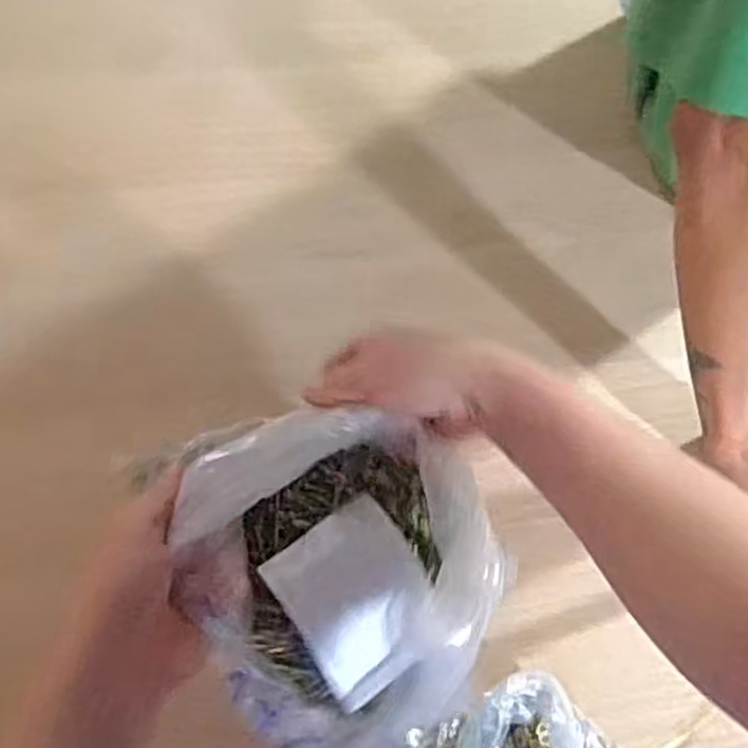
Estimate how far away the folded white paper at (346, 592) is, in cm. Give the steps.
Endpoints: (311, 528), (405, 672)
Real size ~ 9.7 cm
Apparent size = sqrt((405 - 311)**2 + (672 - 528)**2) = 172 px
Focal length ~ 800 px
Depth = focal length * real size / apparent size = 800 * 9.7 / 172 = 45.1 cm
